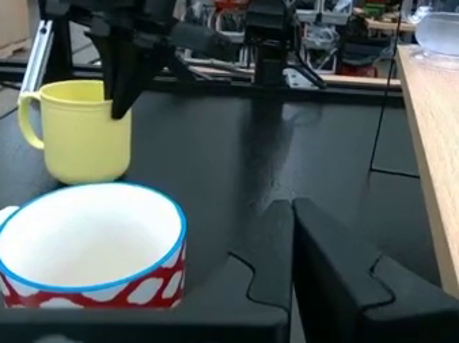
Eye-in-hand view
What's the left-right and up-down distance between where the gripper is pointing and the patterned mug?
Left 9.6 centimeters, down 7.6 centimeters.
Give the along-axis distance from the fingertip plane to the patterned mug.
9.6 centimeters.
